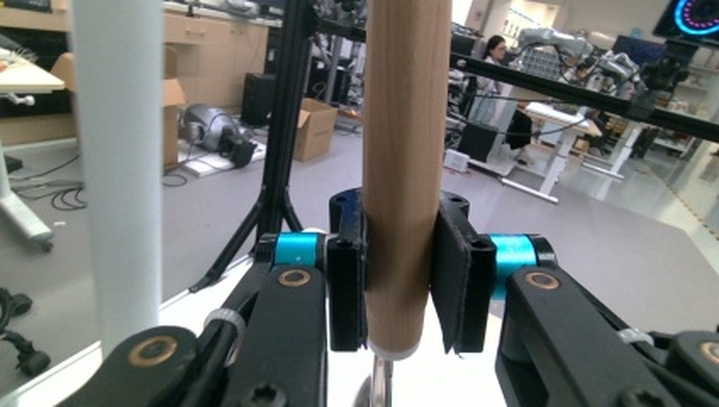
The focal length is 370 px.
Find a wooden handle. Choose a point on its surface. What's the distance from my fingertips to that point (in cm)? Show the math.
Where the fingertips would meet: pixel (391, 227), depth ≈ 11.4 cm
Wooden handle: pixel (407, 29), depth ≈ 7.9 cm
Forward = object depth - fingertip depth = 7.9 - 11.4 = -3.5 cm
Right of the fingertips ≈ 0.1 cm
Down from the fingertips ≈ -4.5 cm
Total distance = √(forward² + right² + down²) = √((-3.5)² + 0.1² + (-4.5)²) = 5.7 cm
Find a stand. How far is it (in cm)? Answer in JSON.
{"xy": [273, 209], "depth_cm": 145.6}
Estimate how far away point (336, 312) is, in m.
0.08
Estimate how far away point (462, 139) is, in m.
3.46
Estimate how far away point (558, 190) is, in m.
3.47
